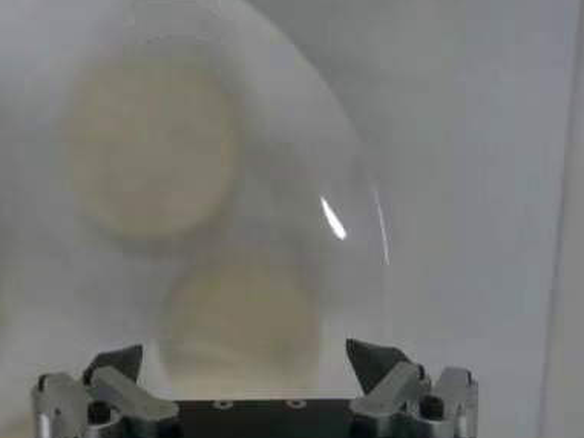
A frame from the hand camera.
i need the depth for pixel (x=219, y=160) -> The depth is 0.246 meters.
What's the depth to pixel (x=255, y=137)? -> It's 0.249 meters away.
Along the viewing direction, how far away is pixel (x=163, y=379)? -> 0.237 meters or so.
